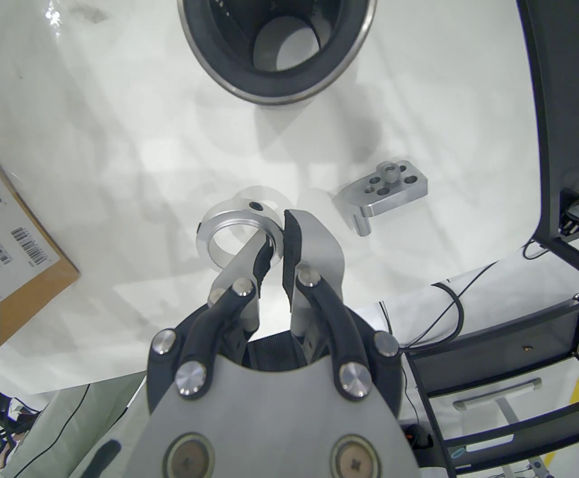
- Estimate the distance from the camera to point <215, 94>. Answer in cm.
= 12.2
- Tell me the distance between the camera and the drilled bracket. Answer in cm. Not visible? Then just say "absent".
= 12.1
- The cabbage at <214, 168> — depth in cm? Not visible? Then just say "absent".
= absent
